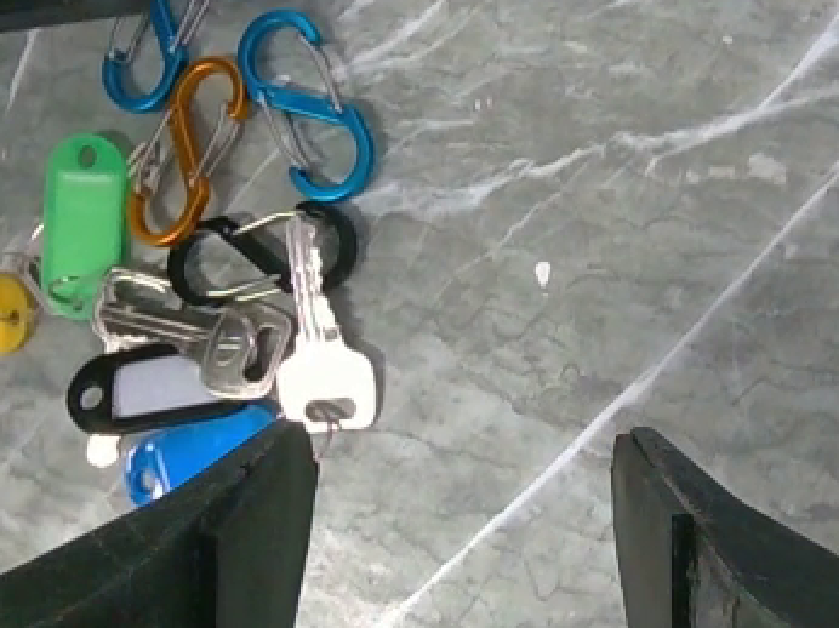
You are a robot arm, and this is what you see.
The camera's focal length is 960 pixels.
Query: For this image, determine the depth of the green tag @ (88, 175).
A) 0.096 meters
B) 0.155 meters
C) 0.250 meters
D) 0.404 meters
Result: C)
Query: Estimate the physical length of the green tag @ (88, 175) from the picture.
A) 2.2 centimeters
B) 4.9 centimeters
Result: B)
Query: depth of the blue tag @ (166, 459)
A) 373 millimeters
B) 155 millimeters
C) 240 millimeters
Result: C)
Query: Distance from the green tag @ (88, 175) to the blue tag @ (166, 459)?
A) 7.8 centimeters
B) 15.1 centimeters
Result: A)
